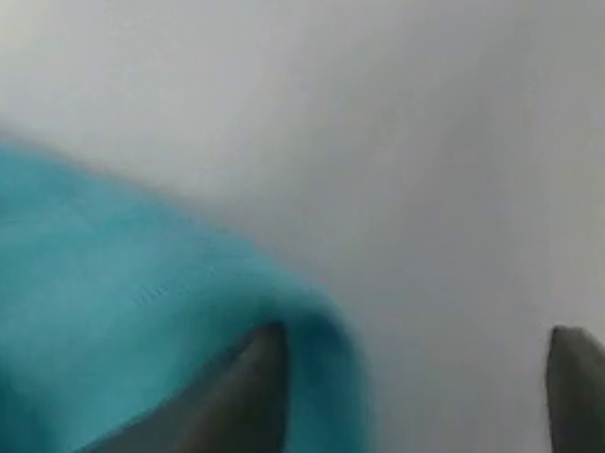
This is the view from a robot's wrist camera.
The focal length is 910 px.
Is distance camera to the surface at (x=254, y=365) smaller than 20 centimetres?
yes
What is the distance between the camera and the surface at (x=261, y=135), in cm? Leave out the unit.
17.7
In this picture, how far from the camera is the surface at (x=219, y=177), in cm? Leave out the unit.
17.4
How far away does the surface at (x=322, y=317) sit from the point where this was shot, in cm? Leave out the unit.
16.5
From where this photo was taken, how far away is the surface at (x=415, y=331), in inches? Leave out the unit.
6.6
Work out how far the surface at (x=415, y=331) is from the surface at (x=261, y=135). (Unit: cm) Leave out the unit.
4.8
